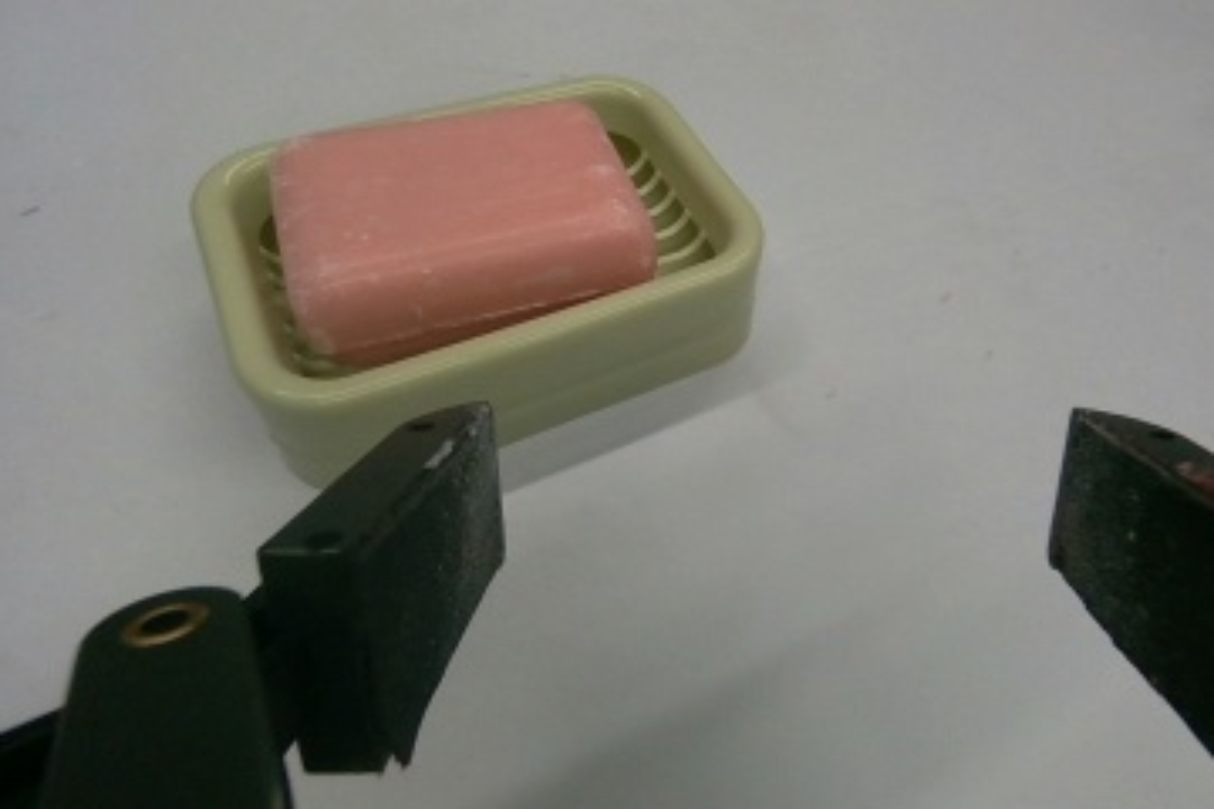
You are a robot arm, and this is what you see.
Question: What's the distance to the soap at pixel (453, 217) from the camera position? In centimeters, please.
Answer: 15.3cm

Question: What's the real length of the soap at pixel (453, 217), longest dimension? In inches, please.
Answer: 2.9in

